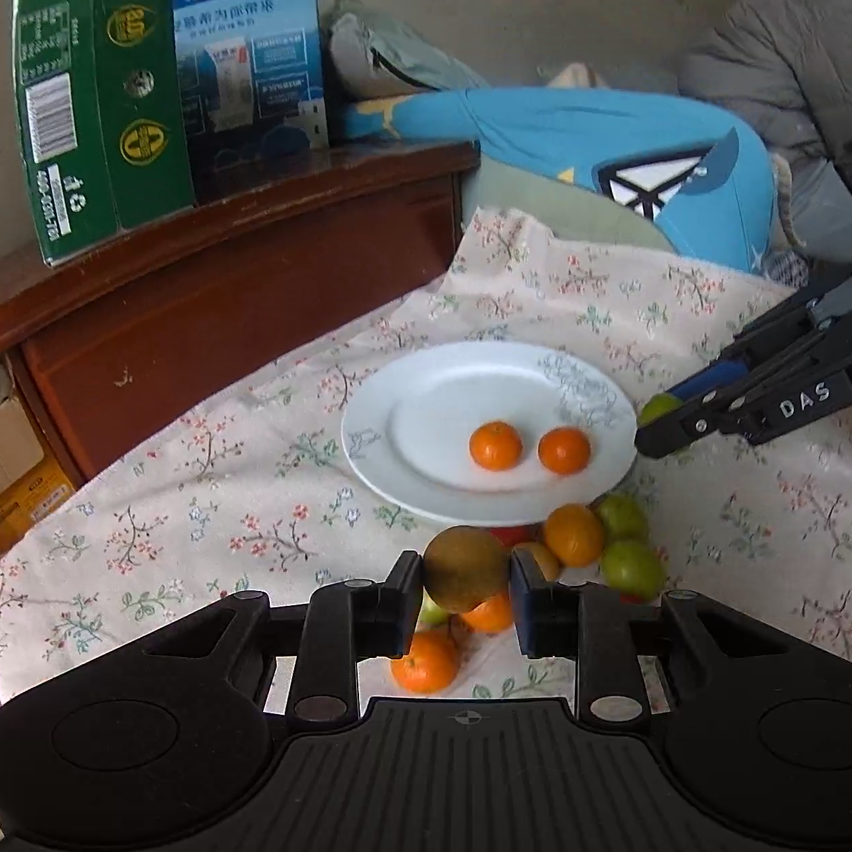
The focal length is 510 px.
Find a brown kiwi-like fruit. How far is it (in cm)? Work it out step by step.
Location: (466, 563)
Edge pixels: (443, 532), (485, 599)
Size in pixels = sqrt((485 - 443)**2 + (599 - 532)**2) = 79 px
Actual size ~ 2.4 cm
Distance = focal length * actual size / size in pixels = 510 * 2.4 / 79 = 15.5 cm
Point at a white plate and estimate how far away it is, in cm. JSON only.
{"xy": [410, 420], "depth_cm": 35.9}
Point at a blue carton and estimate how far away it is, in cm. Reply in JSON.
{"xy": [249, 53], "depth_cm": 41.5}
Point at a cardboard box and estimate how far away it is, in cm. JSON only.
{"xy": [105, 117], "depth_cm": 20.2}
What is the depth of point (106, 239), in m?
0.244
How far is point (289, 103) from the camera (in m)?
0.475
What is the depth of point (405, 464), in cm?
31.7
